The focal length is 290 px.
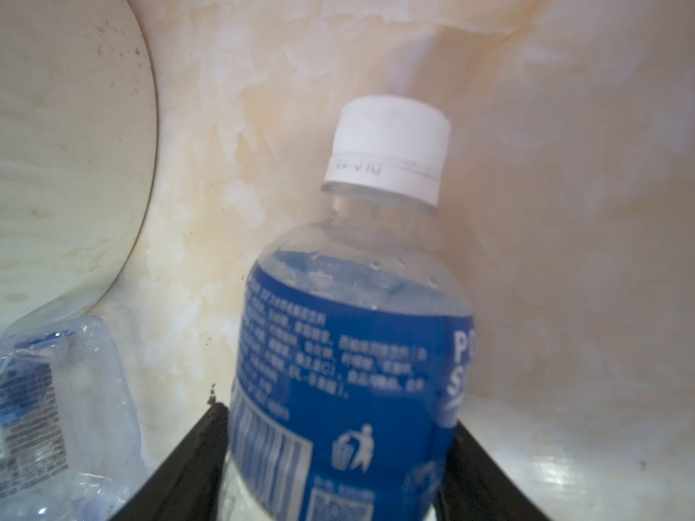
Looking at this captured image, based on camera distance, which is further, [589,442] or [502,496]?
[589,442]

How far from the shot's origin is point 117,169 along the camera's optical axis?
0.409 ft

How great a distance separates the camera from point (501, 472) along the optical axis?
0.067 meters

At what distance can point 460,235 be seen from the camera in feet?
0.358

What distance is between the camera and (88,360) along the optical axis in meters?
0.125

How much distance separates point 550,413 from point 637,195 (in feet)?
0.230

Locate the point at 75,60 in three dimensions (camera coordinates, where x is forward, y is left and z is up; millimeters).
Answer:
(103, 107, 74)

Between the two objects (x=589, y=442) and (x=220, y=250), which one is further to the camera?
(x=220, y=250)

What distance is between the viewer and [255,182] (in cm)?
12.9

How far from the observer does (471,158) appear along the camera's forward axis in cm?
10.7

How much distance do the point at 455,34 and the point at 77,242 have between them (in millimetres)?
173

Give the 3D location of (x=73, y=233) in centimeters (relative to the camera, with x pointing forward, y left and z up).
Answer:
(11.6, 11.8, 1.1)

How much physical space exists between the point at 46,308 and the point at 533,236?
205mm

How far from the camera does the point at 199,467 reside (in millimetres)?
72

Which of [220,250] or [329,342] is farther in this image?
[220,250]

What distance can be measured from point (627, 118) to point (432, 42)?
0.216ft

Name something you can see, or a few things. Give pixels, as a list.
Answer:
- crushed clear bottle (42, 407)

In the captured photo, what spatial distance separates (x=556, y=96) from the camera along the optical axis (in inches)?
3.93
